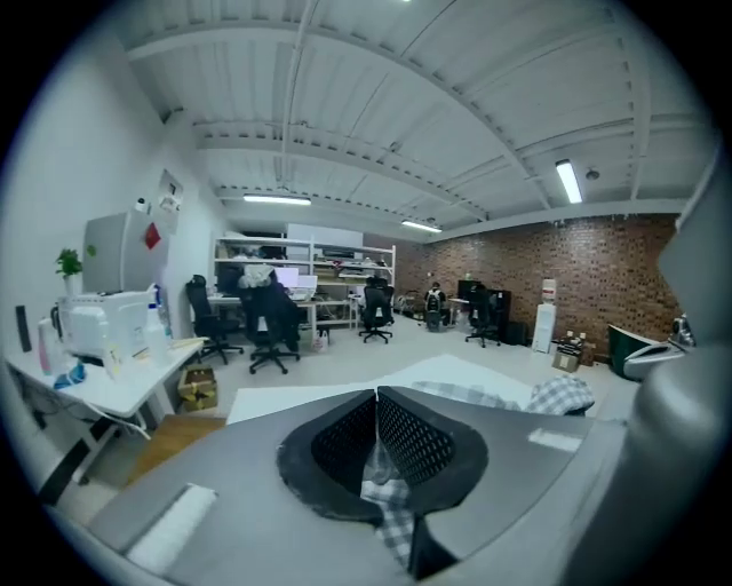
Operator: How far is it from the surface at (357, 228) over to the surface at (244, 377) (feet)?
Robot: 12.8 ft or so.
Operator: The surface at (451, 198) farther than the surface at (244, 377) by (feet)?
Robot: By about 4.4 ft.
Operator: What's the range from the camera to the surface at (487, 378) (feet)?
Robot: Depth: 1.3 ft.
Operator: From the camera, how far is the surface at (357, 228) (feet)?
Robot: Approximately 13.8 ft.
